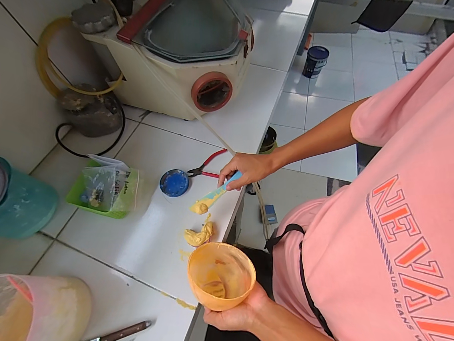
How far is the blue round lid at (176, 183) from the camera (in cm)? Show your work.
Endpoints: (159, 183), (189, 183)
True size: about 8.5 cm
Apparent size = 189 - 159 = 30 px
Focal length: about 200 px
Distance = focal length * true size / apparent size = 200 * 8.5 / 30 = 56.7 cm
